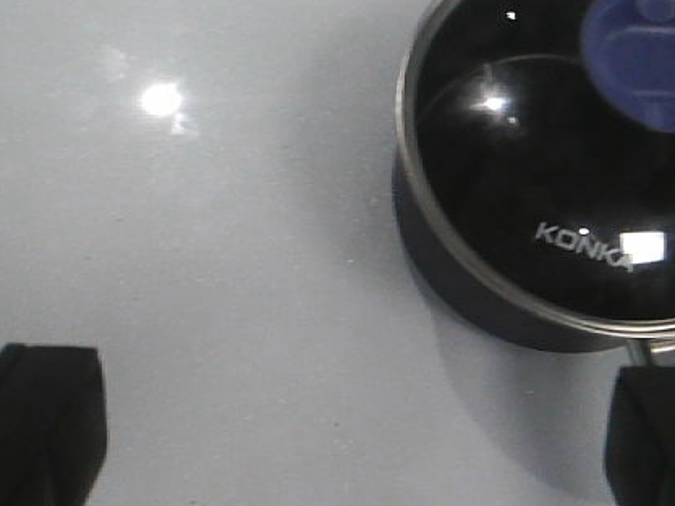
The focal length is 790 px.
Roughly how far is the spot at (471,270) from the spot at (316,104) in the actual scene? Answer: The real-world distance between the spot at (471,270) and the spot at (316,104) is approximately 15.5 cm.
What's the distance from my viewpoint to the spot at (125,304)? Answer: The distance between the lens and the spot at (125,304) is 37.0 cm.
How far is the spot at (316,104) from me, looking through this camera? Answer: Judging by eye, the spot at (316,104) is 40.2 cm from the camera.
